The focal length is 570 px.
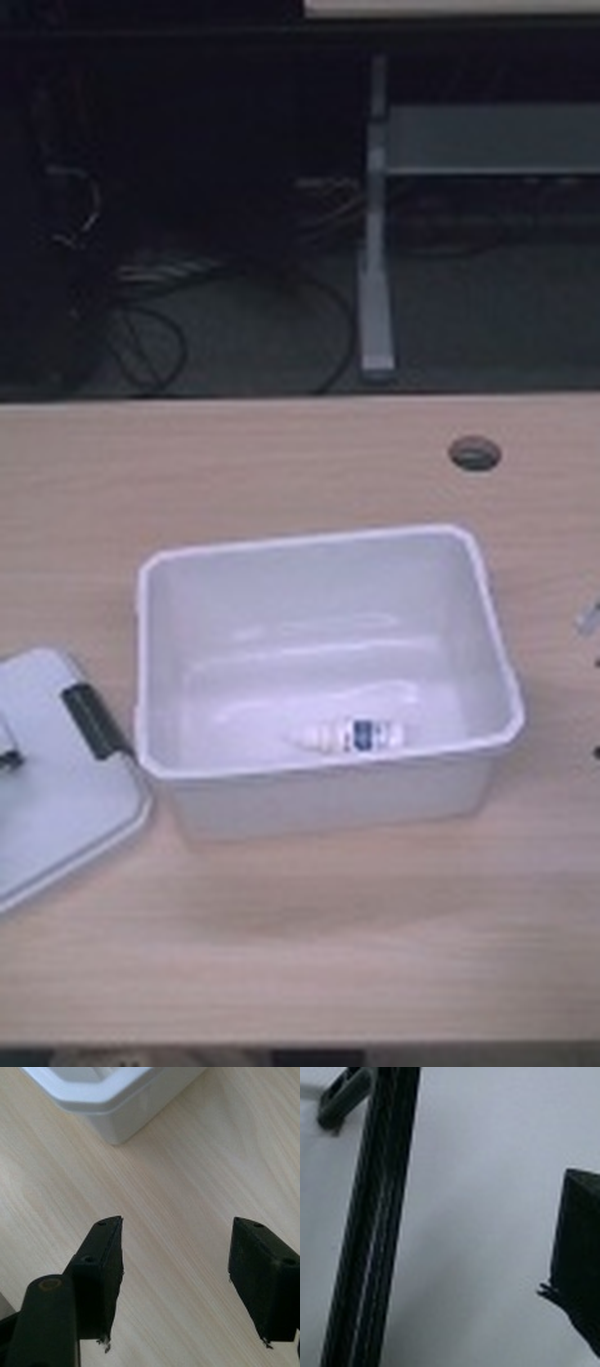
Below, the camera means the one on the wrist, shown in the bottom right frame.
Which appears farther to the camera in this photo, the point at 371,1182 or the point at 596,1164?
the point at 596,1164

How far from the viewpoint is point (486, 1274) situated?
6.06 inches

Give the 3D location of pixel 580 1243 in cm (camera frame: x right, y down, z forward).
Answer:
(2.1, 0.4, 9.9)

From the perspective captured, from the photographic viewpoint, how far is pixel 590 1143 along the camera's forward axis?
171 mm

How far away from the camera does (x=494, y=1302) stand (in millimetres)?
152

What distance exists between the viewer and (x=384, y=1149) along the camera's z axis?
0.110 m

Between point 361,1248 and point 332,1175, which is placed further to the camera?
point 332,1175

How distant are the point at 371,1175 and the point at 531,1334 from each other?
0.214ft

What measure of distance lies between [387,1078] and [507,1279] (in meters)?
0.064

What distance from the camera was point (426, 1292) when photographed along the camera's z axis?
0.150 metres

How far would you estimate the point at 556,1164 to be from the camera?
0.548 feet

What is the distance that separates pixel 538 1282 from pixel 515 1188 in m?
0.026

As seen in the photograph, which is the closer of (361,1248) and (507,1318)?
(361,1248)

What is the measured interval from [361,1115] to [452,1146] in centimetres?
2.8

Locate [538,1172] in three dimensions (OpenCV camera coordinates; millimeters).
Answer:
(24, -13, 165)

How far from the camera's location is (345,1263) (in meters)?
0.103

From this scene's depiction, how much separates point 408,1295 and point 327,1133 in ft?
0.171

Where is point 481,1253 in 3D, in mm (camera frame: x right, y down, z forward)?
(7, 9, 155)

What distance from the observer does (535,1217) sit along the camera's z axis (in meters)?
0.161

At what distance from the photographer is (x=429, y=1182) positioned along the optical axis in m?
0.159
